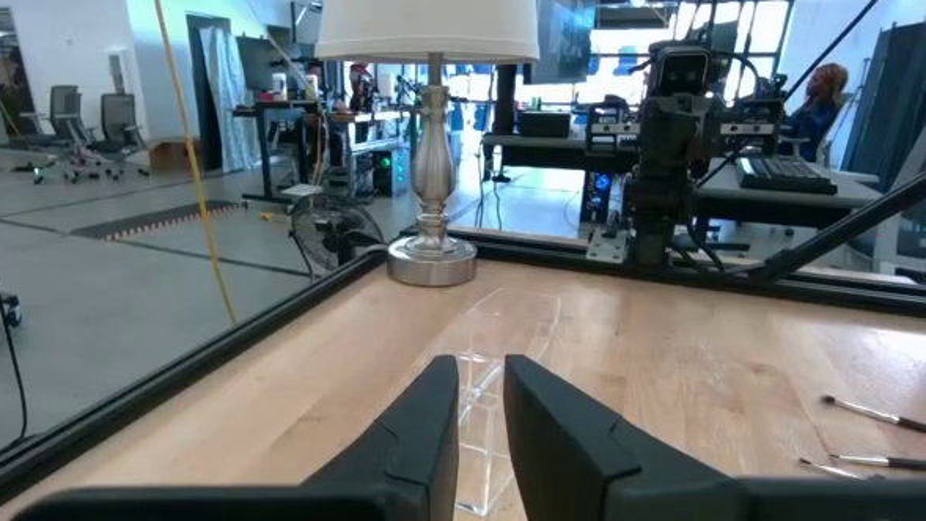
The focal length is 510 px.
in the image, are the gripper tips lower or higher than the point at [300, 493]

Higher

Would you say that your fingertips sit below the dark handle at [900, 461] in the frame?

No

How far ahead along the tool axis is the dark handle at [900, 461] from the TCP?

7.8 in

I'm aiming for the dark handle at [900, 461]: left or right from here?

Right

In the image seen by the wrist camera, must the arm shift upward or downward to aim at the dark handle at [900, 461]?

Down

